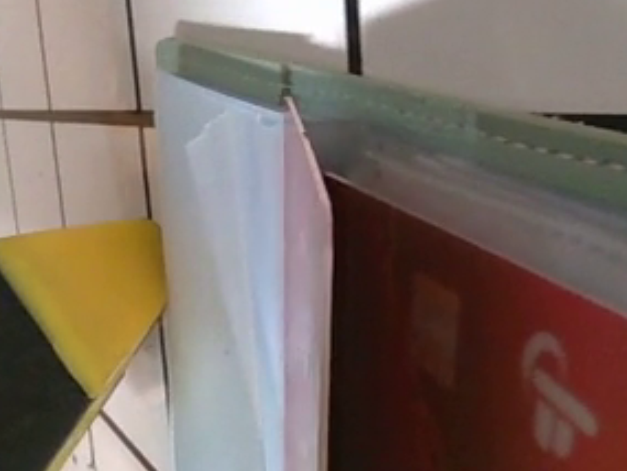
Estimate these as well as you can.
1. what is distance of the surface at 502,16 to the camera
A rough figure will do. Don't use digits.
Nine centimetres
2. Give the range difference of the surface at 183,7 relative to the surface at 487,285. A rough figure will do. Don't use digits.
Eight centimetres
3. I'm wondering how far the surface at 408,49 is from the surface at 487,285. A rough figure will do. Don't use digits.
Three centimetres
